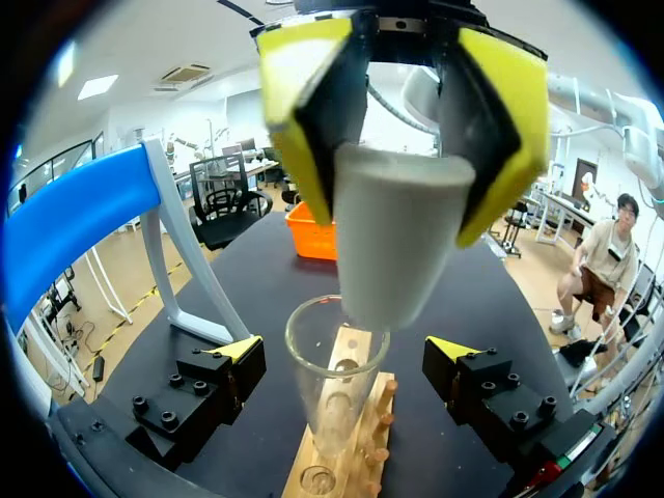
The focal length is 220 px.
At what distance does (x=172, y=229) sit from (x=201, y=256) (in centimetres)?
4.4

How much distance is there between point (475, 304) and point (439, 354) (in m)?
0.317

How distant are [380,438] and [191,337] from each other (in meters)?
0.286

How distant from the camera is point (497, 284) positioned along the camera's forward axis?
38.8cm

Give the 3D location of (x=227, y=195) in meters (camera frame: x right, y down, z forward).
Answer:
(-0.905, -0.506, 1.519)

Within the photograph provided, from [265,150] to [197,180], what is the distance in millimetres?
3392

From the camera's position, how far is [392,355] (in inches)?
10.33

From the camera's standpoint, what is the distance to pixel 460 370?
7.4 centimetres

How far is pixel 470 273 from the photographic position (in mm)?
423

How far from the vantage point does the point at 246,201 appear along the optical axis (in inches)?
60.09

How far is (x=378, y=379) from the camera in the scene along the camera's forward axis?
0.218m

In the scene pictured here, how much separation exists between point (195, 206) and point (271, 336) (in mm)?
1408

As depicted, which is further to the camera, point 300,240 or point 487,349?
point 300,240

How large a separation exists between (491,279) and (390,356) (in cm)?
31.1

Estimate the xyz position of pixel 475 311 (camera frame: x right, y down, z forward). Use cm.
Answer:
(23.1, 9.0, 32.5)

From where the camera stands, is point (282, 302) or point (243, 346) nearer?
point (243, 346)

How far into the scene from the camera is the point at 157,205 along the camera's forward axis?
5.93 inches

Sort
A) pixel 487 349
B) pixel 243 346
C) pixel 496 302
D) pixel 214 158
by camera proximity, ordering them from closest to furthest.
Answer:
1. pixel 243 346
2. pixel 487 349
3. pixel 496 302
4. pixel 214 158

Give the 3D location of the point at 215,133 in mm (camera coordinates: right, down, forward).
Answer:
(-1843, -1834, 2412)

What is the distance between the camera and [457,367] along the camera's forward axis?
0.253 ft

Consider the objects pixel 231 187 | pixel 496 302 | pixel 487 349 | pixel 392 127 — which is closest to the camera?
pixel 487 349

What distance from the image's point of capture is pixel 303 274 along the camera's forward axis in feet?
1.345

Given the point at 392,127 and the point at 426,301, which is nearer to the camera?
the point at 426,301
